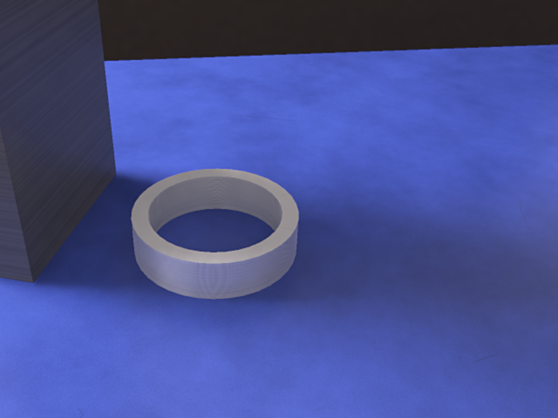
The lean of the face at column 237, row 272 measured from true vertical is 0 deg.
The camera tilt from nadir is 56 deg.
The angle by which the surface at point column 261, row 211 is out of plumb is 0 deg.
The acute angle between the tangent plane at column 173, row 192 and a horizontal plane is 90 deg.
